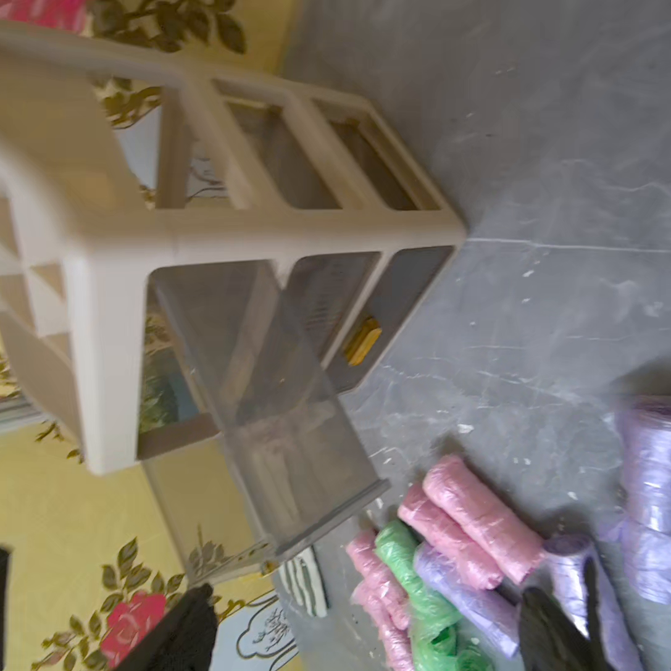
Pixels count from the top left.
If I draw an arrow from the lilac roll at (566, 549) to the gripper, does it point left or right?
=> left
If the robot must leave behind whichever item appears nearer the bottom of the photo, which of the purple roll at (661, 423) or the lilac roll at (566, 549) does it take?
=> the purple roll
